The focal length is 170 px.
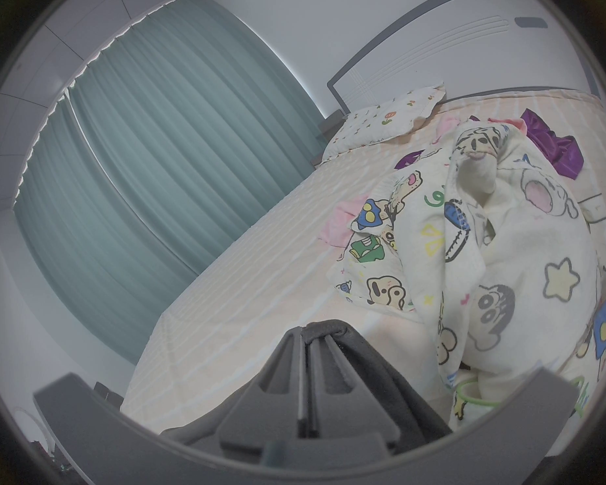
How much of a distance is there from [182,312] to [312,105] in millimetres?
1732

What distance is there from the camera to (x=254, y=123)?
1.127 metres

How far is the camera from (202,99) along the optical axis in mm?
924

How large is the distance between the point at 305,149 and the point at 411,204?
146.9 cm

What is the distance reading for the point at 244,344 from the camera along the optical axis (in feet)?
0.820

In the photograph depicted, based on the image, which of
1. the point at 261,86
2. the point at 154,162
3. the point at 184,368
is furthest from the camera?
the point at 261,86

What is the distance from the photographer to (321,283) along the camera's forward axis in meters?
0.253

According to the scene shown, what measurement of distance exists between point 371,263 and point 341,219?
145mm

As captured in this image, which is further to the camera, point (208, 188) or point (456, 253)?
point (208, 188)

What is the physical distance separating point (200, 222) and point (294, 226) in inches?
40.66

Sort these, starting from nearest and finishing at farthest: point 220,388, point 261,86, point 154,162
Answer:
point 220,388 → point 154,162 → point 261,86

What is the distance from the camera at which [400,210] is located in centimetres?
13.3

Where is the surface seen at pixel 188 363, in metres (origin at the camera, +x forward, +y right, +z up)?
(0.297, -0.267, -0.283)

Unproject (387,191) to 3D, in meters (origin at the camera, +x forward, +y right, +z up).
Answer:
(0.185, 0.101, 0.061)

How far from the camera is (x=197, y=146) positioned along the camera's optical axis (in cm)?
102.8

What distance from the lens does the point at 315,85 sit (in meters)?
1.023

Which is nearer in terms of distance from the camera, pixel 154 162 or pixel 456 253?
pixel 456 253

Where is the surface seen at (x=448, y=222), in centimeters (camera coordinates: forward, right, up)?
(7.6, 8.0, 1.1)

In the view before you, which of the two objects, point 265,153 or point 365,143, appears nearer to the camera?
point 365,143

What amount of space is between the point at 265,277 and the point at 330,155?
0.868 meters

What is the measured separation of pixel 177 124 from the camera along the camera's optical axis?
918mm

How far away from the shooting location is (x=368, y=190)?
37.7 centimetres

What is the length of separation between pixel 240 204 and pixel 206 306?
0.947 metres
